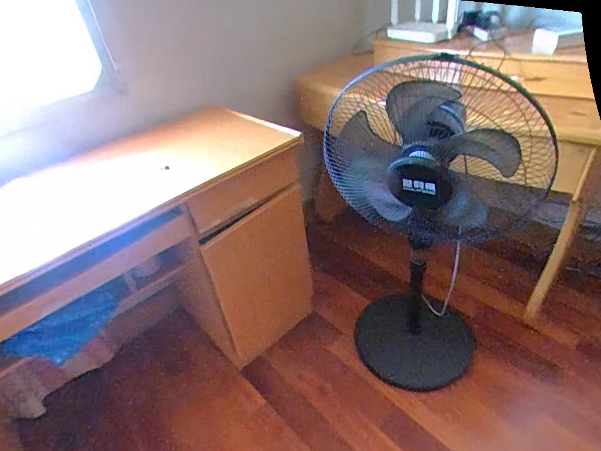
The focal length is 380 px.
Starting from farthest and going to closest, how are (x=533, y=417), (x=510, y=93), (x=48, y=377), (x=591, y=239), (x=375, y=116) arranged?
1. (x=591, y=239)
2. (x=48, y=377)
3. (x=533, y=417)
4. (x=510, y=93)
5. (x=375, y=116)

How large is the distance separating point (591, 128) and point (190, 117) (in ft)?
3.448

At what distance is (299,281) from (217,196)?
1.690 ft

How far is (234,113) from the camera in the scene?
106.3 centimetres

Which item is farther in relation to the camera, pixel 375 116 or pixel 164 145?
pixel 164 145

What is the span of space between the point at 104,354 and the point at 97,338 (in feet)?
0.197

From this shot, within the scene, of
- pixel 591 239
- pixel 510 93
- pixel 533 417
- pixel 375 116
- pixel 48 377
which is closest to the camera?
pixel 375 116

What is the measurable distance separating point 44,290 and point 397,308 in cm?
100.0

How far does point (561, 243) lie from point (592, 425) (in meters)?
0.524

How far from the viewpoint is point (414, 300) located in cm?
123.1

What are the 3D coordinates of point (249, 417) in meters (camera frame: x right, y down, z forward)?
(-0.164, 0.610, 1.198)

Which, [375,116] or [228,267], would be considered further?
[228,267]

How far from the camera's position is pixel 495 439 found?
1.064 metres

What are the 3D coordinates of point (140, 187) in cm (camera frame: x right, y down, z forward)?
(-43.2, -10.1, 101.5)

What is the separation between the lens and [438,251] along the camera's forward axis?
1.090m

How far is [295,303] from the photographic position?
134.4cm

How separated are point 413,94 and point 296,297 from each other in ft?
2.804

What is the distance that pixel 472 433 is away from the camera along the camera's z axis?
1081 mm

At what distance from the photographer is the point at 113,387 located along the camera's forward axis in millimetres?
1287

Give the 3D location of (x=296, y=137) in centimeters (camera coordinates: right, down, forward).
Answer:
(-1.1, -24.3, 104.0)

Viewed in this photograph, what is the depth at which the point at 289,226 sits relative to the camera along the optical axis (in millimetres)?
1188

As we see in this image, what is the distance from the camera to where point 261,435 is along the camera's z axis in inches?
45.13
